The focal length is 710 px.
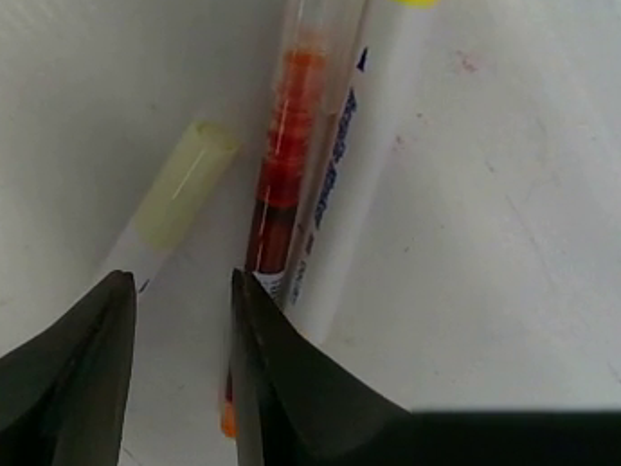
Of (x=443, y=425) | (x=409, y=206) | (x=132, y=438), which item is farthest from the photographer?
(x=132, y=438)

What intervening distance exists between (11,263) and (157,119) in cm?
5.9

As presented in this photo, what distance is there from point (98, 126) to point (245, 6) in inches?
1.73

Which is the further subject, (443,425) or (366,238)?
(366,238)

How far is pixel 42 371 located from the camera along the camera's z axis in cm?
8.8

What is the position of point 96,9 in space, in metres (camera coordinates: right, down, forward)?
(-0.045, -0.047, 0.143)

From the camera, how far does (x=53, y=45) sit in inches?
5.77

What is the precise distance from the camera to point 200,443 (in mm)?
210

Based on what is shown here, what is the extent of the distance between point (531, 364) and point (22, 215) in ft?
0.44

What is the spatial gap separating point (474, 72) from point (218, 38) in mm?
53

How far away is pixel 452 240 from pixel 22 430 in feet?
0.40

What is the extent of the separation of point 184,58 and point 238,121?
0.060 ft

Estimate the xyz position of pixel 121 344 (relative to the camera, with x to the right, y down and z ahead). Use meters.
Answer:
(-0.034, 0.020, 0.126)

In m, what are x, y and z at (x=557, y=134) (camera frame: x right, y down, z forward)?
(0.052, -0.021, 0.157)

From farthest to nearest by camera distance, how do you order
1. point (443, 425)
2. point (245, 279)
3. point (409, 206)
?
point (409, 206)
point (245, 279)
point (443, 425)

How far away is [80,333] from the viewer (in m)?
0.10

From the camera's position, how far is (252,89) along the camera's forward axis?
15.2 cm

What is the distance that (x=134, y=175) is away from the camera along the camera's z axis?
0.16 m

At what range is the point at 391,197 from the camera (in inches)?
6.52

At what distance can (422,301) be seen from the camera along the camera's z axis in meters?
0.18

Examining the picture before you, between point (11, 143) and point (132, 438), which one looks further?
point (132, 438)

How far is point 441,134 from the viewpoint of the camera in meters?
0.16
